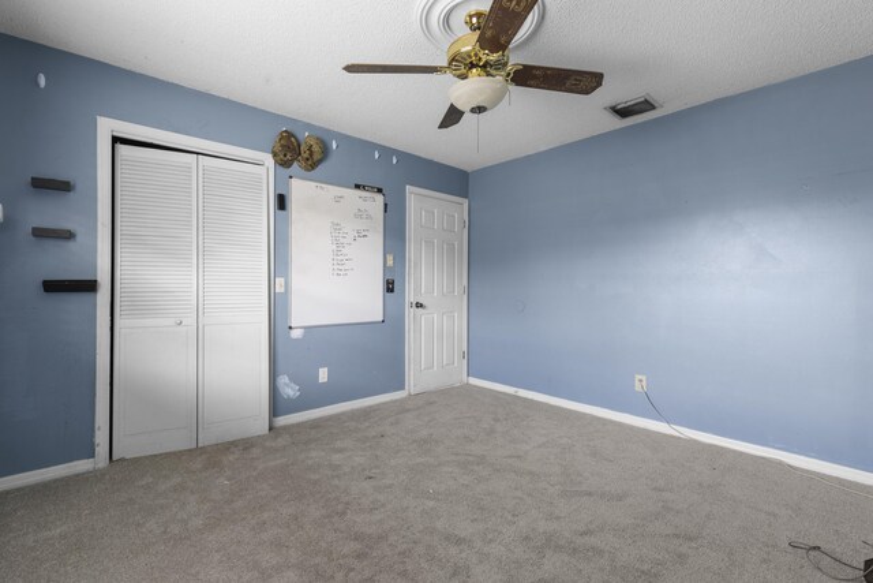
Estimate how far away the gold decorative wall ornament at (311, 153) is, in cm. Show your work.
Endpoints: (311, 134), (311, 172)
Physical size ~ 31.2 cm
Size in pixels = 172 - 134 = 38 px
Focal length ~ 380 px
Distance = focal length * physical size / size in pixels = 380 * 31.2 / 38 = 312.0 cm
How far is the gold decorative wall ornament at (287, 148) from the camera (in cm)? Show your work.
Endpoints: (285, 128), (285, 168)
Physical size ~ 31.8 cm
Size in pixels = 168 - 128 = 40 px
Distance = focal length * physical size / size in pixels = 380 * 31.8 / 40 = 302.1 cm
